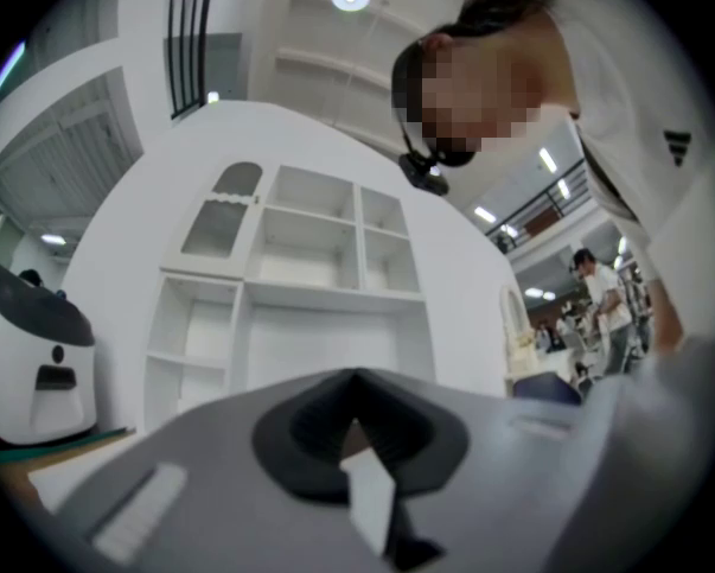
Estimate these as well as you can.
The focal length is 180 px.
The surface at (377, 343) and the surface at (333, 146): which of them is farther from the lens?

surface at (333, 146)

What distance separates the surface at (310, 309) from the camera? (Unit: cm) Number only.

78.2

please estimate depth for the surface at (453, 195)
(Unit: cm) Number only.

516.7

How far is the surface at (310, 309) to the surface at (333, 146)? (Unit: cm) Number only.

150.2

